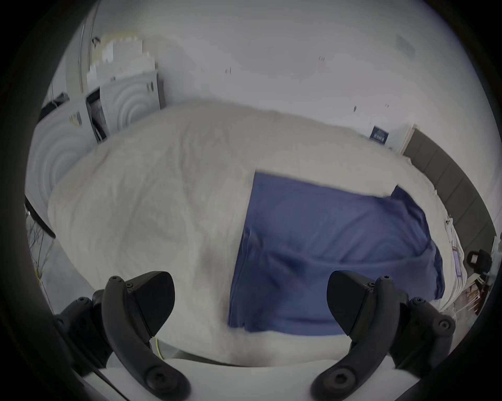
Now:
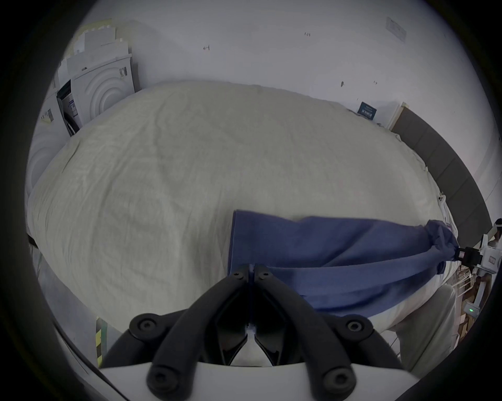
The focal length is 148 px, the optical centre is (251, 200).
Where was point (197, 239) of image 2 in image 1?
[211, 252]
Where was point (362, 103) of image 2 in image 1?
[374, 127]
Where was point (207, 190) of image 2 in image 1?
[223, 214]
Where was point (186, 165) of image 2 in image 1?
[206, 190]
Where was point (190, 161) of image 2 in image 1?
[210, 187]
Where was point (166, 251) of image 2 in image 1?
[186, 258]
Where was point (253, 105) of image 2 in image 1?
[269, 134]
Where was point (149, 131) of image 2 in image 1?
[174, 154]
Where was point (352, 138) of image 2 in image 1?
[360, 166]
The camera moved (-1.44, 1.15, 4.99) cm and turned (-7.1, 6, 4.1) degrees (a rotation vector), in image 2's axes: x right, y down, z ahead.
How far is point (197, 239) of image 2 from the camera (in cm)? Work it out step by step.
Same point in image 1: (211, 252)
Lens distortion: small
Corrected for the turn = (211, 252) rotated by (7.1, -6, -4.1) degrees = (199, 237)
Parallax in x = 199 − 197 = 2 px, too small to triangulate
Depth ≈ 17.2 cm
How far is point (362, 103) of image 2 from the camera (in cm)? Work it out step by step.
Same point in image 1: (374, 127)
Lens distortion: too large to triangulate
Depth ≈ 78.2 cm
